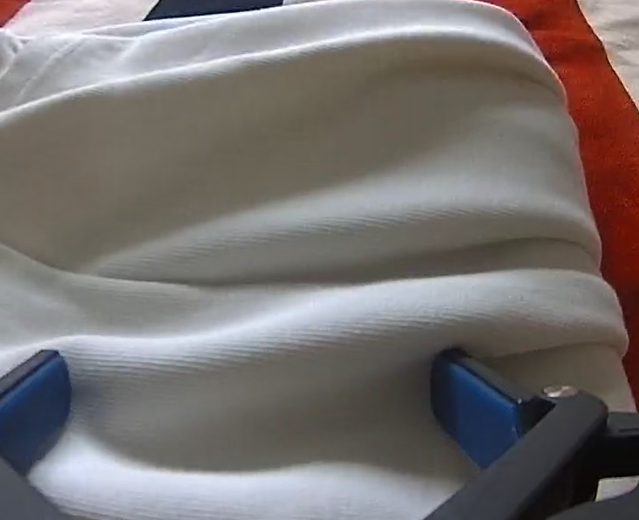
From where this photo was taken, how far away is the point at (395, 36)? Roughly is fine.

21 cm

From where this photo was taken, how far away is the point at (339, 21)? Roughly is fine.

21 cm

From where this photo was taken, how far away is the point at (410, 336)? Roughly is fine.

14 cm

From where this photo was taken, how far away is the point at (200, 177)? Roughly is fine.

18 cm

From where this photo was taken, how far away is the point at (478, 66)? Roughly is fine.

21 cm

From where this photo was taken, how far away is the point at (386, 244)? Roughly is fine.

18 cm

